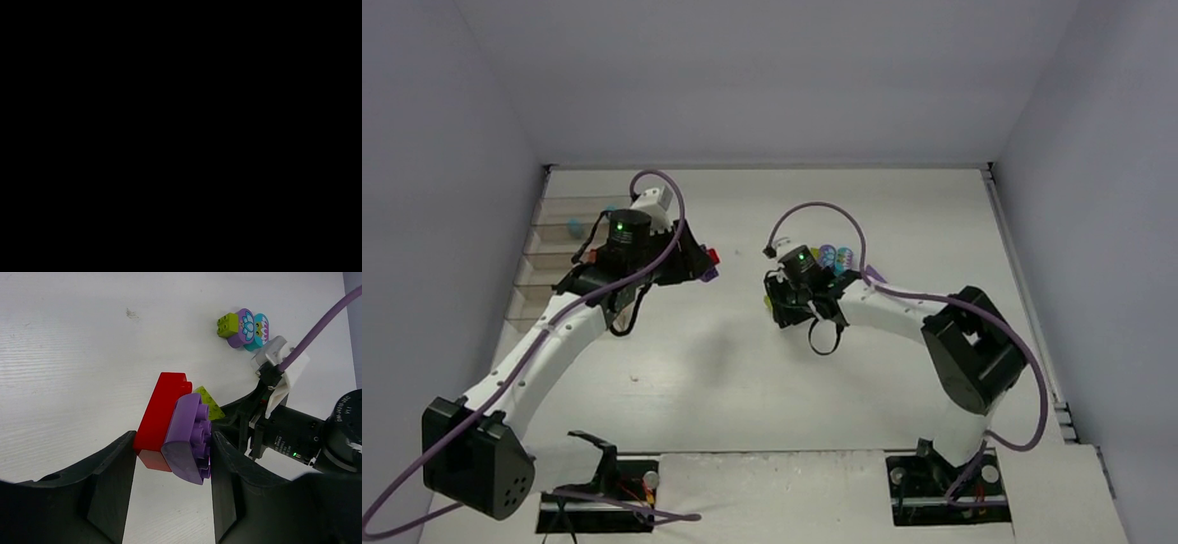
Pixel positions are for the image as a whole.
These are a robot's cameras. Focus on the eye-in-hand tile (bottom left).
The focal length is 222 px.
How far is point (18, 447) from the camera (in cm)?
26.1
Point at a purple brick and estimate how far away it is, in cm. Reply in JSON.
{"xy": [191, 436], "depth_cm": 11.2}
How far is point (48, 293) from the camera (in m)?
0.278
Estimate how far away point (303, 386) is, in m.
0.505
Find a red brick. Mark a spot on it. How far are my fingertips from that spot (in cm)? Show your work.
Where the fingertips would meet: at (170, 436), depth ≈ 14.9 cm
Red brick: at (159, 418), depth ≈ 13.6 cm
Forward = object depth - fingertip depth = 13.6 - 14.9 = -1.3 cm
Right of the fingertips ≈ -0.6 cm
Down from the fingertips ≈ -1.3 cm
Total distance = √(forward² + right² + down²) = √((-1.3)² + (-0.6)² + (-1.3)²) = 1.9 cm
